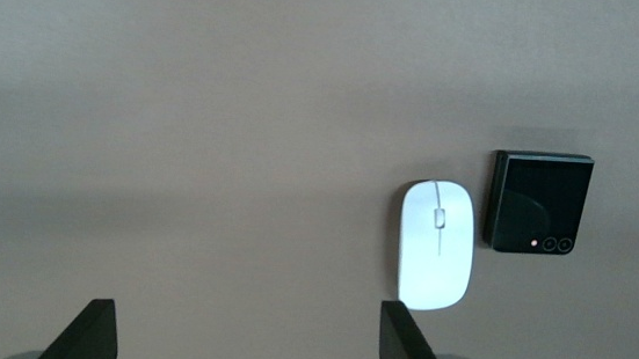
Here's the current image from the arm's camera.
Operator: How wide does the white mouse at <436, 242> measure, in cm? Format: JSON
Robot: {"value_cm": 5.8}
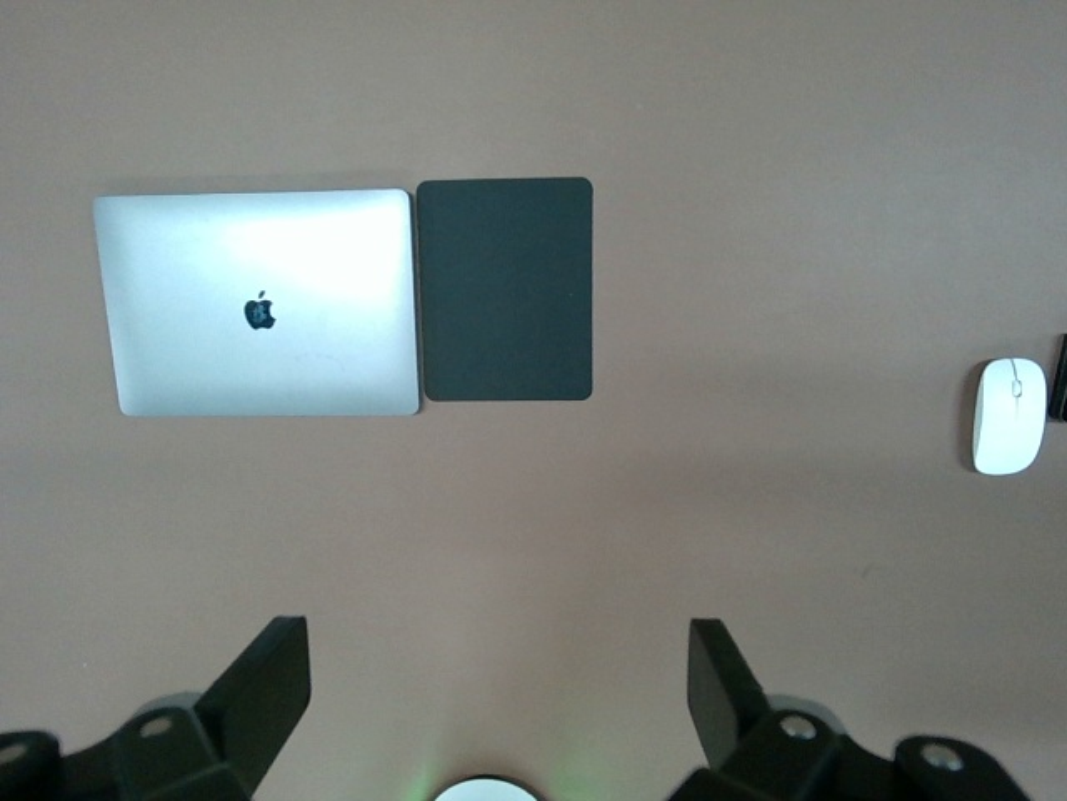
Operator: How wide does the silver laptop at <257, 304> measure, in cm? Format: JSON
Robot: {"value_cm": 21.0}
